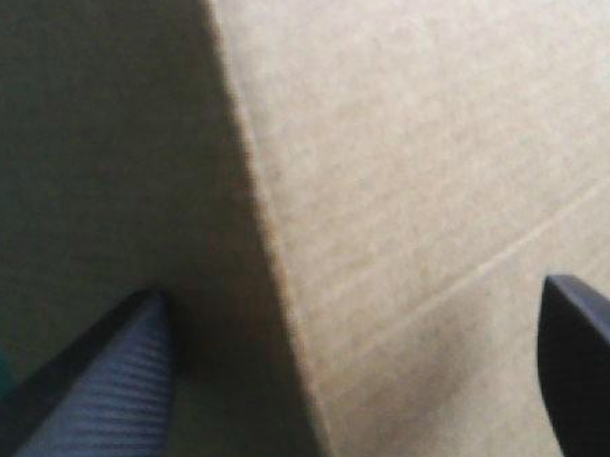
### Along the approach axis, how far is the board located at (367, 134) ahead of the jaws? No need to be exact.
about 8mm

### In the gripper frame, what is the left/right and up/down move toward the board located at (367, 134)? No need to be exact.
right: 2mm and up: 34mm

